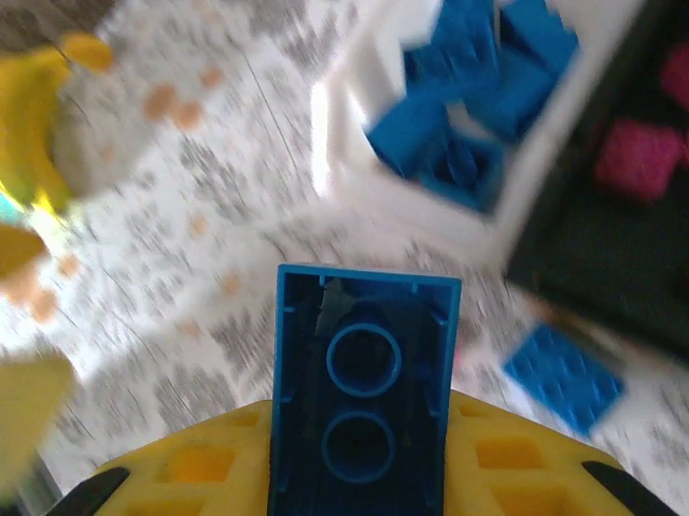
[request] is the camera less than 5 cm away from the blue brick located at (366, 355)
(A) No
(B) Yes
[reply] A
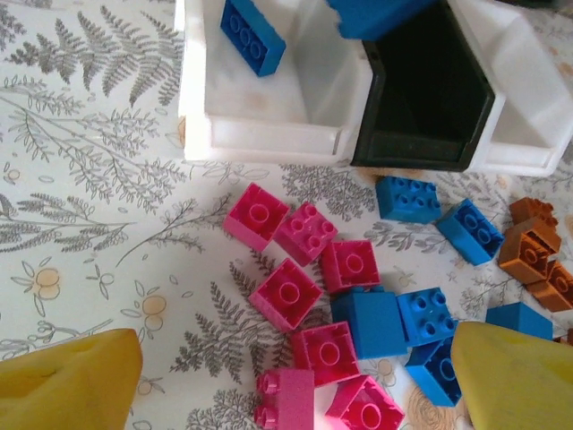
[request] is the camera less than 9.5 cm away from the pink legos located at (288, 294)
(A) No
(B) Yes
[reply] A
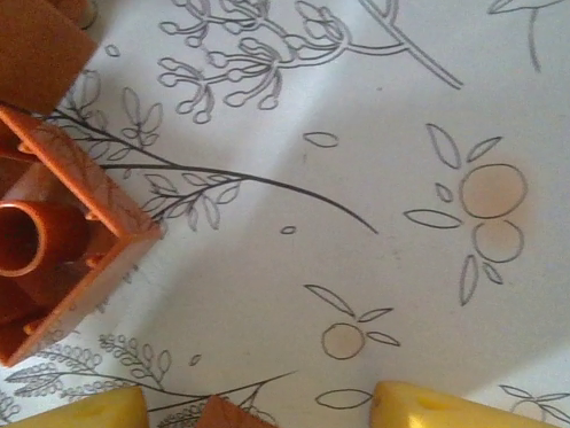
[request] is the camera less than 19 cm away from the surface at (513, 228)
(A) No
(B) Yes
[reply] B
